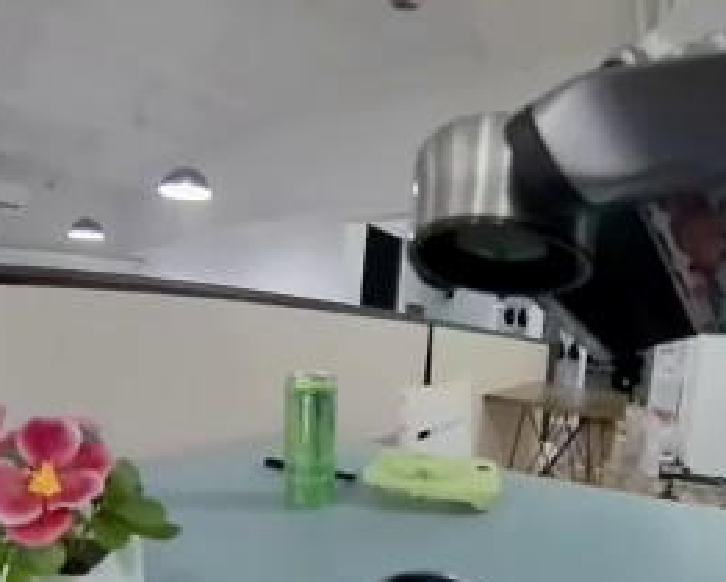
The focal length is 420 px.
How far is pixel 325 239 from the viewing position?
5067mm

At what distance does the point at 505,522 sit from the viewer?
15.02 inches

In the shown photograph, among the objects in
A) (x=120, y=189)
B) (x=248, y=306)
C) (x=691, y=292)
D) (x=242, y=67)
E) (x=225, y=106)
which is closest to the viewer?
(x=691, y=292)

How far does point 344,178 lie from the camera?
4.620 m

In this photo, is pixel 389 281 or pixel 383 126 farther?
pixel 389 281

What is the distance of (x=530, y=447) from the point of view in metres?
1.819

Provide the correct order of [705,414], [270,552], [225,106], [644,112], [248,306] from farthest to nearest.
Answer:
[225,106] > [705,414] > [248,306] > [270,552] > [644,112]

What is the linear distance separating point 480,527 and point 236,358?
520 millimetres

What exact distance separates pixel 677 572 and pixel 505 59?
14.106ft

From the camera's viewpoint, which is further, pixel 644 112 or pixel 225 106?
pixel 225 106

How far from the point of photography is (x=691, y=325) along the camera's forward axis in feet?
0.458

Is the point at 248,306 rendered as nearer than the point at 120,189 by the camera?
Yes

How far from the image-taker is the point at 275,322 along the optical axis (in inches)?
32.19

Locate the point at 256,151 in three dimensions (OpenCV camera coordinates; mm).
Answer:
(-1248, -1634, 5107)

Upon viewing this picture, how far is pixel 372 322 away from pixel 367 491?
0.613 metres

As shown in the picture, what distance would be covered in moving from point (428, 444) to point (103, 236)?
714.9cm

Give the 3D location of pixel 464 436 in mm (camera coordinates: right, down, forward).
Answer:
(270, 394, 1071)

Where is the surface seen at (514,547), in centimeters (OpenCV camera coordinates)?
(13.6, 23.9, 32.3)

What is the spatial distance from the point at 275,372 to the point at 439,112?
3.824 m

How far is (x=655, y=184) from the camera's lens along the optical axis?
7.1 cm

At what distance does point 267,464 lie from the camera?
57.5 centimetres

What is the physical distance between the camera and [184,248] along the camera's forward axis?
5.962 metres

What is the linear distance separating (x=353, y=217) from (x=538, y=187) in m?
4.604
